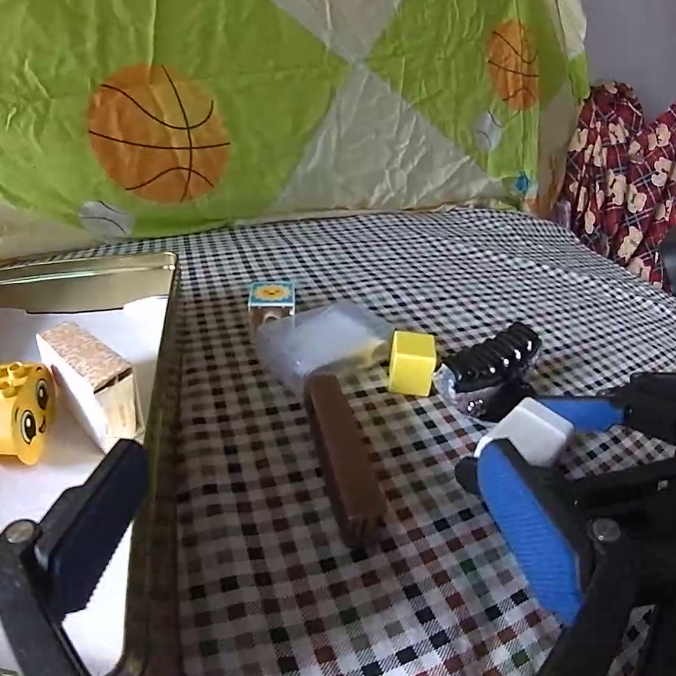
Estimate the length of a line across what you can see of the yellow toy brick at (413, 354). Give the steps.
True size: about 3.7 cm
Edges: (408, 394), (416, 333)
Apparent size = sqrt((416 - 408)^2 + (394 - 333)^2) = 62 px
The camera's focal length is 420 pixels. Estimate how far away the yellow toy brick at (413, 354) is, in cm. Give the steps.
Depth = focal length * true size / apparent size = 420 * 3.7 / 62 = 25.1 cm
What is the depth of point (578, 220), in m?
0.70
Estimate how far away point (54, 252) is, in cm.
42.3
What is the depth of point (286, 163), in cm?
46.8
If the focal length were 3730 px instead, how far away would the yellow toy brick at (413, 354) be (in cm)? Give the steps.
Depth = focal length * true size / apparent size = 3730 * 3.7 / 62 = 222.6 cm
